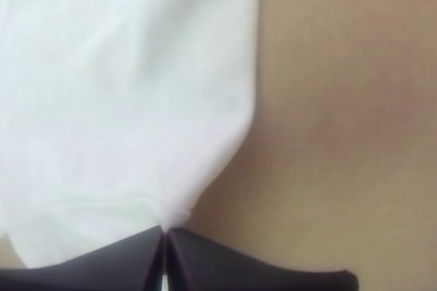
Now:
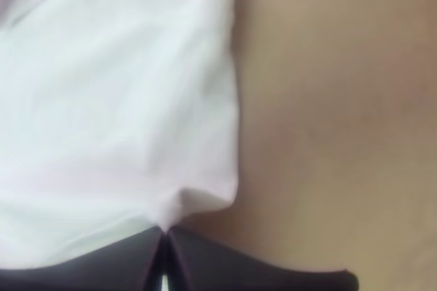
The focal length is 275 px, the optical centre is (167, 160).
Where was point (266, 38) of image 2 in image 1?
out of view
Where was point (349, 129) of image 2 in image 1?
[386, 33]
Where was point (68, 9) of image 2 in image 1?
out of view
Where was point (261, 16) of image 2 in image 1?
out of view
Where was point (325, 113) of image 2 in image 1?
[359, 11]
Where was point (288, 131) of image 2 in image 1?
[317, 25]
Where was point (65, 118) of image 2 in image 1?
[43, 22]
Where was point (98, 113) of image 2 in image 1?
[82, 9]
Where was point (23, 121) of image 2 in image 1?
out of view
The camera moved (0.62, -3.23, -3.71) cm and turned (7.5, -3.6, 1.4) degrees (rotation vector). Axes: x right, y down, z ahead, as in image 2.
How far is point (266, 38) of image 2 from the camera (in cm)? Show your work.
Match in image 1: out of view, so can't triangulate
Depth by eye ≈ 12.8 cm
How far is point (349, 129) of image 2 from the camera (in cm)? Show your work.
Match in image 1: (386, 33)
Lens distortion: too large to triangulate
Depth by eye ≈ 12.2 cm
